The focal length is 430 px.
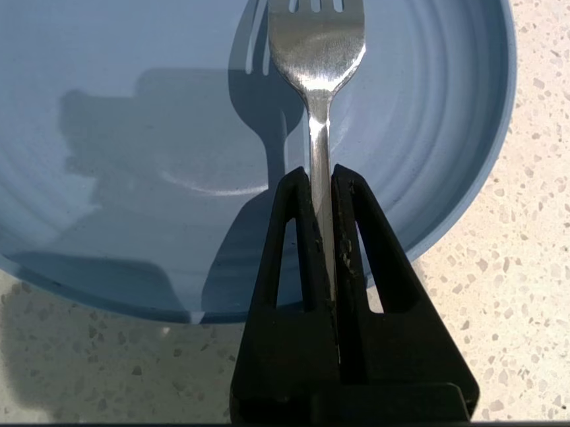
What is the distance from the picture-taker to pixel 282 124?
15.2 centimetres

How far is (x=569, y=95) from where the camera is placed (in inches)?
7.16

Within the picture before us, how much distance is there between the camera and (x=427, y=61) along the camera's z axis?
16.4 cm

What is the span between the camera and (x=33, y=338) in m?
0.126

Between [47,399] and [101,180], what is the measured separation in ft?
0.224

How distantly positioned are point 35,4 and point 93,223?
0.077m

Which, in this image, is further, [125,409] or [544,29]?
[544,29]

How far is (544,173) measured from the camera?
171mm

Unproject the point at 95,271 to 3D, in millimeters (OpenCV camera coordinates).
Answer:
(-57, 17, 126)

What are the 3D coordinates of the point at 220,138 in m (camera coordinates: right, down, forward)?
(-0.023, -0.026, 0.148)

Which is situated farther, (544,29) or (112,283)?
(544,29)

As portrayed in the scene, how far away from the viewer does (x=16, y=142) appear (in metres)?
0.134

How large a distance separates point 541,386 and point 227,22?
6.76 inches

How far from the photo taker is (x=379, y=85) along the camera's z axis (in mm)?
162

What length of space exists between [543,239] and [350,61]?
0.104 metres

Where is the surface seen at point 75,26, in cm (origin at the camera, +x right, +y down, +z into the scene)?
(-7.2, -6.5, 14.3)

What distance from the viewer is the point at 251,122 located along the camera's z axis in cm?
15.0

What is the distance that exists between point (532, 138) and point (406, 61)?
0.202 ft

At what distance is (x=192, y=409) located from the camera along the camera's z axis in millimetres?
129

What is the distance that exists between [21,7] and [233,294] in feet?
0.391
